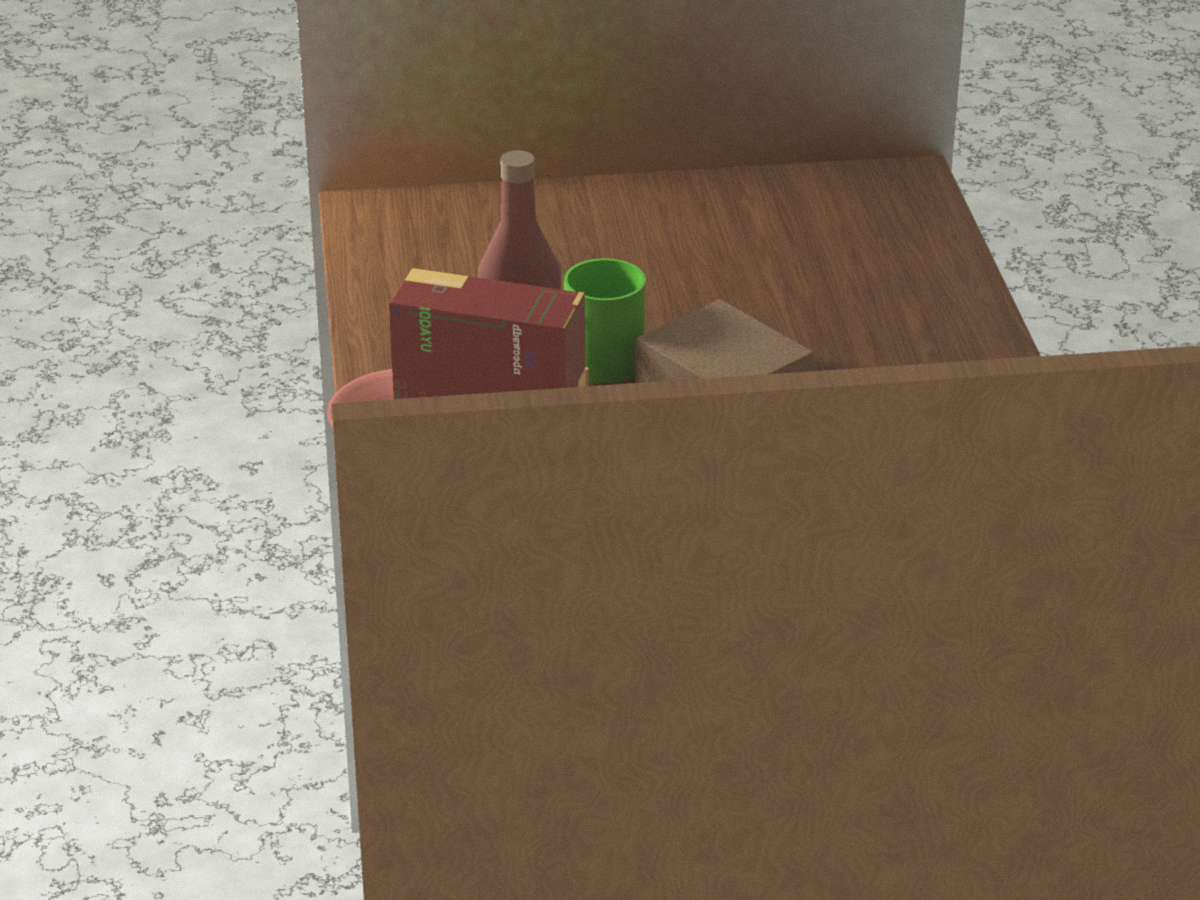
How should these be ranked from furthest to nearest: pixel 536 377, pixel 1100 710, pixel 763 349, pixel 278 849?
pixel 278 849 → pixel 763 349 → pixel 536 377 → pixel 1100 710

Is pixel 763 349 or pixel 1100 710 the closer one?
pixel 1100 710

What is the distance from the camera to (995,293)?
2816mm

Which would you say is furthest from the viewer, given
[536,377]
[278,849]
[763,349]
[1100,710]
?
[278,849]

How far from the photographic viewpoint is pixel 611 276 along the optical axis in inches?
106.00

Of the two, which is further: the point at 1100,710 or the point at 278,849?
the point at 278,849

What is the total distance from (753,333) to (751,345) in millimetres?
22

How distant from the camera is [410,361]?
237.9cm

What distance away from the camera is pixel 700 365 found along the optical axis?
8.510 feet

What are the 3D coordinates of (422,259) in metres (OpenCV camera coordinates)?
(-0.187, -0.201, 2.872)

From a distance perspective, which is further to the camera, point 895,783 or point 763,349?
point 763,349

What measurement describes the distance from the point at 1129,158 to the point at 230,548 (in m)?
1.959

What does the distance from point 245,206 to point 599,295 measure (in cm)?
229.8

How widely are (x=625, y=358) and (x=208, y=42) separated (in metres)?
2.990

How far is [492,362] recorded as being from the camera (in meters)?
2.356

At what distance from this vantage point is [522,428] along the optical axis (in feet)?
5.822

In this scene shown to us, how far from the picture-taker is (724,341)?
2.630m

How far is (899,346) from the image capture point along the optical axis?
8.957 ft

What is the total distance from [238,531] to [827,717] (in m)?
2.240

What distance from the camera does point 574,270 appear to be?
2672 mm

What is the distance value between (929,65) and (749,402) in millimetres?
1304

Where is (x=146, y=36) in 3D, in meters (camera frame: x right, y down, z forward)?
(-0.912, -0.831, 5.472)

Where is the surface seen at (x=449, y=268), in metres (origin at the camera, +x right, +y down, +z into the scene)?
(-0.158, -0.190, 2.856)
